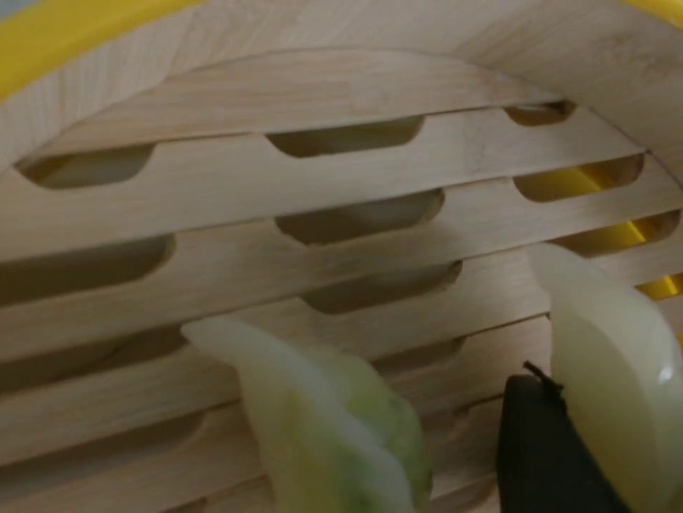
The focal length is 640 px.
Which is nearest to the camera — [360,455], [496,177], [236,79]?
[360,455]

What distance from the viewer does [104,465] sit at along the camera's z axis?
0.096 metres

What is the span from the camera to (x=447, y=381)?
120 mm

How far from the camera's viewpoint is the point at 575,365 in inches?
4.29

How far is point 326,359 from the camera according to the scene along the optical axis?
0.299 feet

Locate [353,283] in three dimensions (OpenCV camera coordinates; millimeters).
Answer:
(2, 5, 114)

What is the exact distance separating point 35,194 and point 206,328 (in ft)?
0.102

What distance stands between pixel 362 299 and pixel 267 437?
0.031 metres

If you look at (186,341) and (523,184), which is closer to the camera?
(186,341)

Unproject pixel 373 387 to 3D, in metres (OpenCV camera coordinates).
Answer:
(0.004, 0.018, 0.089)

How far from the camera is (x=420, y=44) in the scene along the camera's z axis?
0.375 ft

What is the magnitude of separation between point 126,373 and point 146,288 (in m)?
0.013

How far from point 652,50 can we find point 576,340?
2.03 inches

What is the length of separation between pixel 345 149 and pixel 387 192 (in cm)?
1.1

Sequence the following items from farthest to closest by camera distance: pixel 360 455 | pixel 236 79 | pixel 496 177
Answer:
pixel 496 177
pixel 236 79
pixel 360 455

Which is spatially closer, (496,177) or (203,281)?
(203,281)

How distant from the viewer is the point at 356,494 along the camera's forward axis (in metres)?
0.085

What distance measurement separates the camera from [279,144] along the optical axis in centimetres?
11.1

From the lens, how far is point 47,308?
0.309 ft

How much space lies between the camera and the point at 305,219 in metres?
0.113

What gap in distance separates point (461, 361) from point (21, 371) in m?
0.073

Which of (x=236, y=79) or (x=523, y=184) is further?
(x=523, y=184)

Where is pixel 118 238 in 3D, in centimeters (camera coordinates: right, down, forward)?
(-3.3, -0.3, 9.8)
